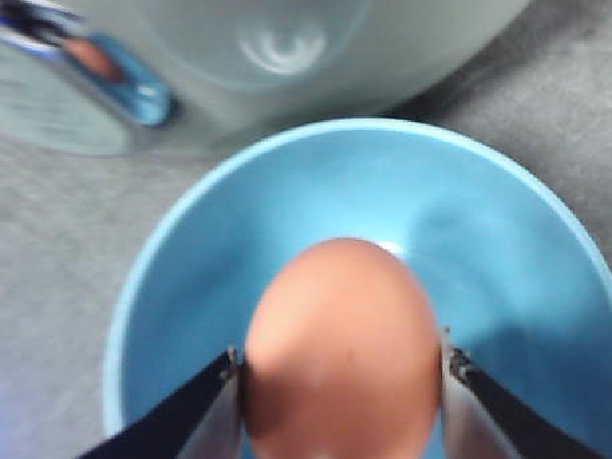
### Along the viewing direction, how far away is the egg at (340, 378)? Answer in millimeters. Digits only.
110

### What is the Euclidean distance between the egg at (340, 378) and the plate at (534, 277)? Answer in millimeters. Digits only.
70

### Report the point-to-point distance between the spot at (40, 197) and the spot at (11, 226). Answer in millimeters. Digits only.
15

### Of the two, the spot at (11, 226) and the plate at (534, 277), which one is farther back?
spot at (11, 226)

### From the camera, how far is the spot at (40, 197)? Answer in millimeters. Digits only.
225

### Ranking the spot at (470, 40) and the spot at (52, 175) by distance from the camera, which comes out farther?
spot at (52, 175)

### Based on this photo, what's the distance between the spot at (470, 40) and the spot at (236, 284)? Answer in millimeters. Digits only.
96

